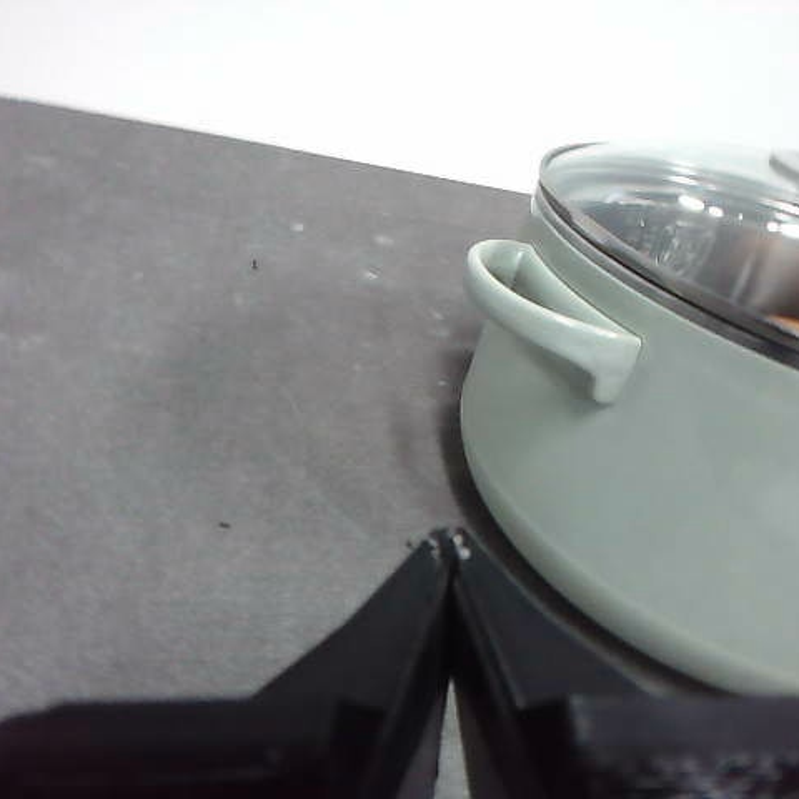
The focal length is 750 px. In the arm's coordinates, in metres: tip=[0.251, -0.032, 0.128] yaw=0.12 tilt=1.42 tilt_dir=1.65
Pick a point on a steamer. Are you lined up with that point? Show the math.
Steamer: at (703, 485)
Where the gripper would land, going straight down: below the image
Error right in the image ≈ 0.087 m
Error up in the image ≈ 0.085 m
Image right, in the arm's axes = (cos(yaw), sin(yaw)) = (cos(0.12), sin(0.12)) = (0.993, 0.120)
Image up, in the arm's axes = (-sin(yaw), cos(yaw)) = (-0.120, 0.993)
Move = error right × image right + error up × image up = 0.087 × (0.993, 0.120) + 0.085 × (-0.120, 0.993) = (0.076, 0.095) m
Target = tip + move = (0.251, -0.032) + (0.076, 0.095) = (0.327, 0.063) m
Distance to move = √(0.076² + 0.095²) = 0.122 m
Lined up (within 0.02 m)? 0.122 ≥ 0.02, so no
